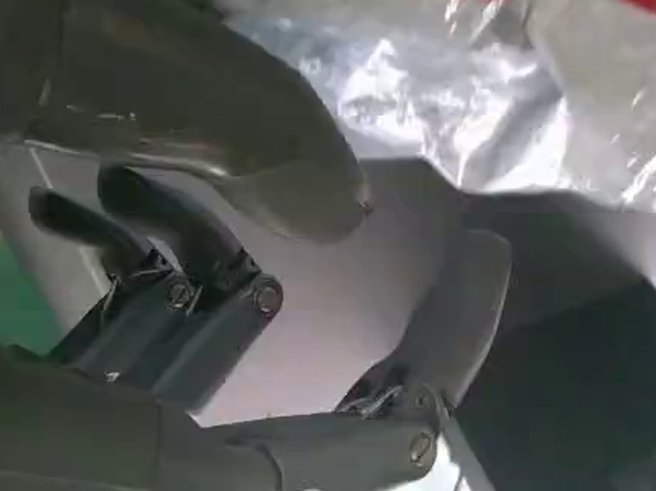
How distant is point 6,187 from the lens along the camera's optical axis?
183 mm

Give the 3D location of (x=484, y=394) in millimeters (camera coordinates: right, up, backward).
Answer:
(78, -74, -321)

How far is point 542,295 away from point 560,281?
0.012m

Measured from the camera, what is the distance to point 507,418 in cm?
31.2

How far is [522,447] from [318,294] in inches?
4.97

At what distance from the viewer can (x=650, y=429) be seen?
0.300 metres

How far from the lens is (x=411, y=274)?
0.911ft

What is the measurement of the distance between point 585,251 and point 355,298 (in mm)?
121

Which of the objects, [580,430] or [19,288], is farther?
[580,430]

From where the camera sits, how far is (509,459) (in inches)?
11.75

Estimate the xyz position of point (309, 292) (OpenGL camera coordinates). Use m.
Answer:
(-0.007, -0.019, -0.263)

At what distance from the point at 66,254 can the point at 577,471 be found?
23.4 centimetres

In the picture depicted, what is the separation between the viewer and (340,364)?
315 millimetres

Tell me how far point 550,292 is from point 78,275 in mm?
226

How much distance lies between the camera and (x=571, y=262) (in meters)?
0.317

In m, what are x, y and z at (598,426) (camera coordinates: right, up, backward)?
(0.130, -0.087, -0.303)

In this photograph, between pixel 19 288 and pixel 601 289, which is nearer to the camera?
pixel 19 288

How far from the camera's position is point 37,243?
0.656 ft

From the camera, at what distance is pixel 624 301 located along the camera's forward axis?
0.350m

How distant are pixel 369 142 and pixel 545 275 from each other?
0.152 metres
